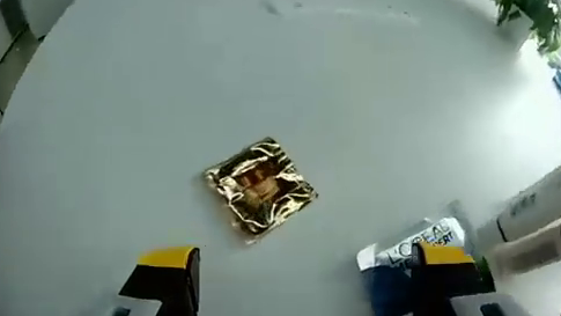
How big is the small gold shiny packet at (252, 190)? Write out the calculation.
Real span ≈ 5.7 cm
Edge pixels: (228, 206), (293, 165)
Span in pixels = sqrt((293 - 228)^2 + (206 - 165)^2) = 77 px
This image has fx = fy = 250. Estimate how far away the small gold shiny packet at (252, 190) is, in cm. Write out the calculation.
Distance from the camera = focal length * real span / span in pixels = 250 * 5.7 / 77 = 18.5 cm
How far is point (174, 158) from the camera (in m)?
0.173
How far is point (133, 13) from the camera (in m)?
0.290
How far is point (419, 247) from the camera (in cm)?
9.1
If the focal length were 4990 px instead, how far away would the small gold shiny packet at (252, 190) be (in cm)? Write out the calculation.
Distance from the camera = focal length * real span / span in pixels = 4990 * 5.7 / 77 = 369.4 cm
